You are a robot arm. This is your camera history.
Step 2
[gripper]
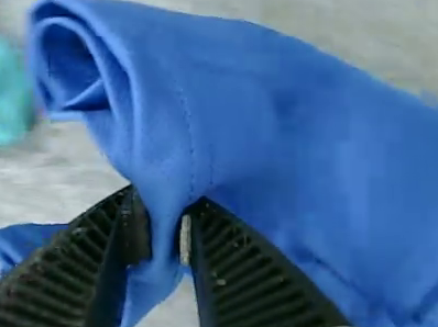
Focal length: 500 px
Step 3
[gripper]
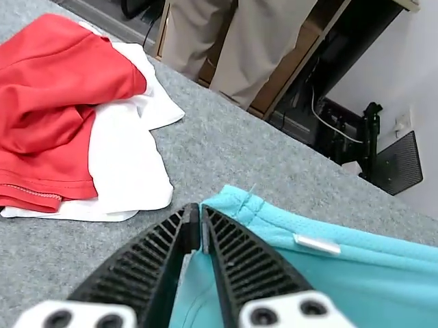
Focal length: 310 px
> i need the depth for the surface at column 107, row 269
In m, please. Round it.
0.09 meters
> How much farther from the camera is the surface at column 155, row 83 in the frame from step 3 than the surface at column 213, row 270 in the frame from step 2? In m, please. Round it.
0.36 meters
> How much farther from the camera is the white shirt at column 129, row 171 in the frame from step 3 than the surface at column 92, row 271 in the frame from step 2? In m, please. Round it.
0.26 meters
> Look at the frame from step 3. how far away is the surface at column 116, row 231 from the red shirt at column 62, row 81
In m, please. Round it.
0.19 meters
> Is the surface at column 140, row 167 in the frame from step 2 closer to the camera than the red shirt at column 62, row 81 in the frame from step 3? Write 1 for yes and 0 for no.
1
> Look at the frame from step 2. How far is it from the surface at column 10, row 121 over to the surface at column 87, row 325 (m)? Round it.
0.14 meters
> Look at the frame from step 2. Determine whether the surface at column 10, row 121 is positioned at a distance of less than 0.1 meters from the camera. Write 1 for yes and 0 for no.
0
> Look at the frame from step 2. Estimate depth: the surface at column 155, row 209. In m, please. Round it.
0.12 meters
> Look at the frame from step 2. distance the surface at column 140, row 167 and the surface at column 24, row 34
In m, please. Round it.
0.13 meters
